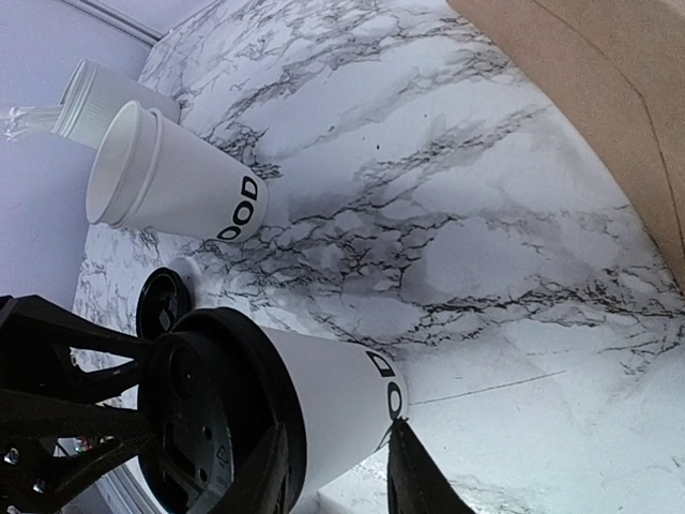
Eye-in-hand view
Estimate depth: the spot at pixel 183,390. Don't use digits.
=> One hundred ten millimetres.
Estimate depth: the spot at pixel 184,51. Don't use digits.
=> Five hundred twelve millimetres.
Estimate depth: the spot at pixel 377,126. Don't use digits.
=> Two hundred forty-four millimetres.
